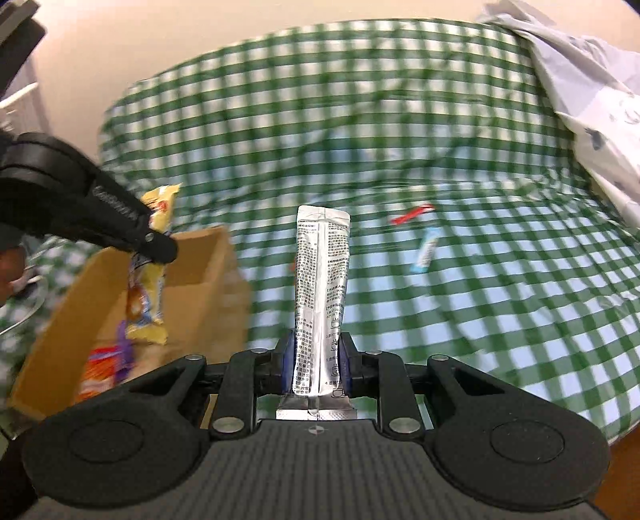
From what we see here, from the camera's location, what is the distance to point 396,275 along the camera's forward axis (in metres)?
0.473

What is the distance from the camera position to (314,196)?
0.675 meters

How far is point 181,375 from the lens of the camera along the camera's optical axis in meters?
0.078

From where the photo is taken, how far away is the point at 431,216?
0.577 meters

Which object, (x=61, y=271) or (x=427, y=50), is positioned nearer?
(x=61, y=271)

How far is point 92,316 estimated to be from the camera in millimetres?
412

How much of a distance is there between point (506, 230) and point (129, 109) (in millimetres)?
956

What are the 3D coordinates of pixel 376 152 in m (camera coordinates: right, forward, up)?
(0.136, 0.637, 0.262)

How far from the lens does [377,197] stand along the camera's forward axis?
646 mm

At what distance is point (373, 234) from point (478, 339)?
0.289 meters

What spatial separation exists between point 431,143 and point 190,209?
0.613 m

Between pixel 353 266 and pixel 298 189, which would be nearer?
pixel 353 266

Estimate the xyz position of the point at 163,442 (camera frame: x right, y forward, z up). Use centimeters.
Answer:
(-3.0, 4.6, -3.5)

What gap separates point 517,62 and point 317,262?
0.826 meters

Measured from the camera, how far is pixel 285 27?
23.47 inches

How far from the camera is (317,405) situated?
10.5 centimetres

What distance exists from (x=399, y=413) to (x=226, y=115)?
0.724 meters

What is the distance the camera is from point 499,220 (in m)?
0.534

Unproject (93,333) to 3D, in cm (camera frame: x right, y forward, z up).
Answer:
(-39.0, 40.7, -11.5)

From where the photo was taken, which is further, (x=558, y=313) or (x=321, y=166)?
(x=321, y=166)

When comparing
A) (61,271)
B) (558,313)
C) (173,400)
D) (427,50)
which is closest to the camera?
(173,400)

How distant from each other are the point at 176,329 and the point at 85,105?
3.123 feet

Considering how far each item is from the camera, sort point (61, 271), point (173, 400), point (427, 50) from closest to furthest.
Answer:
point (173, 400)
point (61, 271)
point (427, 50)
